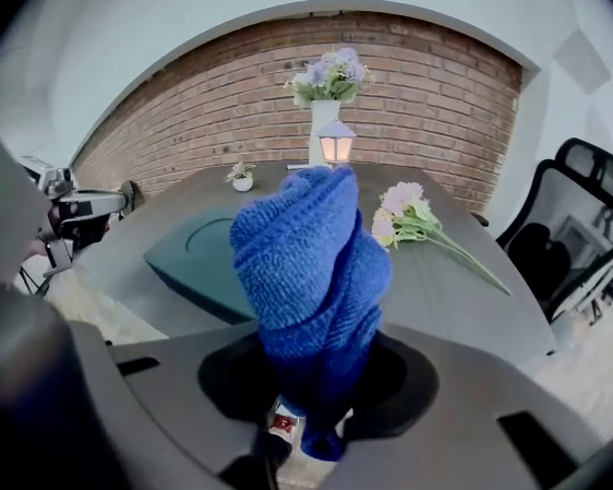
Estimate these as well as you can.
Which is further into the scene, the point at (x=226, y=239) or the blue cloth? The point at (x=226, y=239) is farther.
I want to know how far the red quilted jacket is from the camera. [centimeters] I don't see the red quilted jacket anywhere in the frame.
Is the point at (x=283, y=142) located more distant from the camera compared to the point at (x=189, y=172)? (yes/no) no
